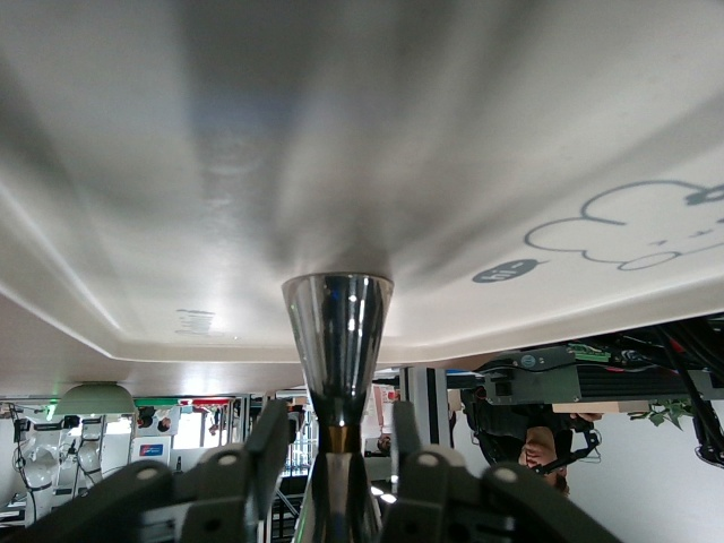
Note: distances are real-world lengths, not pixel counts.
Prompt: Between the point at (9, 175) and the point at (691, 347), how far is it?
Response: 0.318 meters

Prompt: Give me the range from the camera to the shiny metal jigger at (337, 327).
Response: 0.139 meters

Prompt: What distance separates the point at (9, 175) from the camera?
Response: 0.074 meters

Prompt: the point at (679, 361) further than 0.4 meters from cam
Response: nope

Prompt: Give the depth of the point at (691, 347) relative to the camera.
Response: 0.257 meters

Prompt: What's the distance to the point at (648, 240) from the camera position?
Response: 0.120 meters

